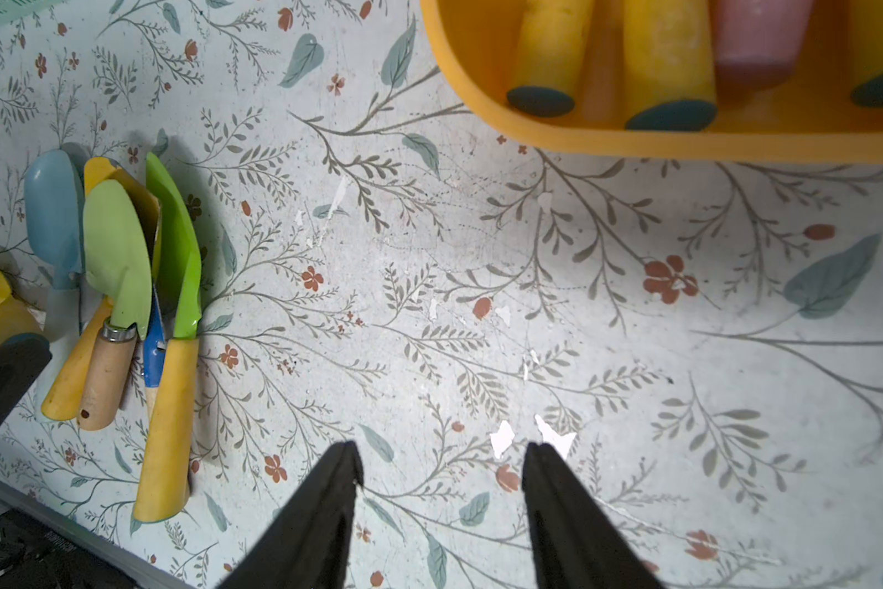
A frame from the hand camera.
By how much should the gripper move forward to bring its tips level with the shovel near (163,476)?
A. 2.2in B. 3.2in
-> B
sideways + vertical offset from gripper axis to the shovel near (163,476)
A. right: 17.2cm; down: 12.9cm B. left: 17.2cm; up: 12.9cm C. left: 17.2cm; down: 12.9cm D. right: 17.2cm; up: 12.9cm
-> C
